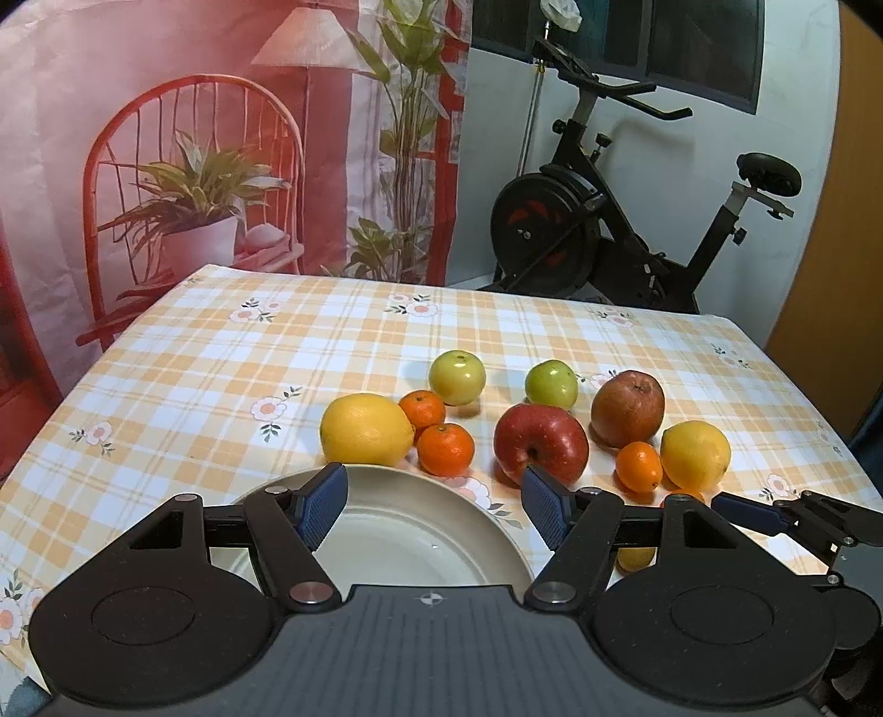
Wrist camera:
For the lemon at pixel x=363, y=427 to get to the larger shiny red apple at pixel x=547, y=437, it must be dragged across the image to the right.
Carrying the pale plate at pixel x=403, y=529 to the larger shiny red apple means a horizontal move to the right in the frame.
